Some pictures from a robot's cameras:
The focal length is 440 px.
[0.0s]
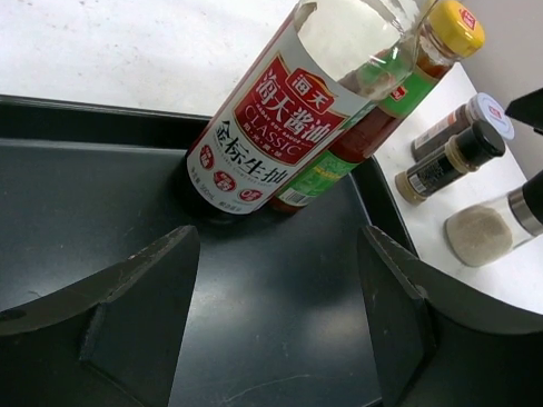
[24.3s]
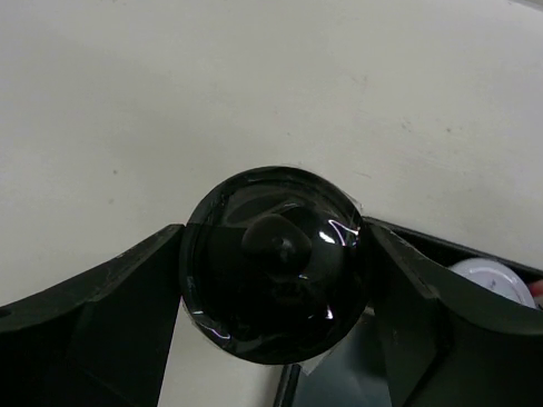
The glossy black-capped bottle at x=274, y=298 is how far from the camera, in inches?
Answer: 4.8
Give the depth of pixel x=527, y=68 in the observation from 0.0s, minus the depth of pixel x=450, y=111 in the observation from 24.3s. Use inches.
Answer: 12.0
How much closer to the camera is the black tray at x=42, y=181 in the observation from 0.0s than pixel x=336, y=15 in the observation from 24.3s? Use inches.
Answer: 6.8
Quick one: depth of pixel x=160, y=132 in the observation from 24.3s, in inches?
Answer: 14.4
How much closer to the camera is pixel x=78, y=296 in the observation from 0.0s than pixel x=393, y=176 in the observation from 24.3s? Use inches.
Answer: 11.2
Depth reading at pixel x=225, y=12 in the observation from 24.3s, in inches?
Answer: 16.4
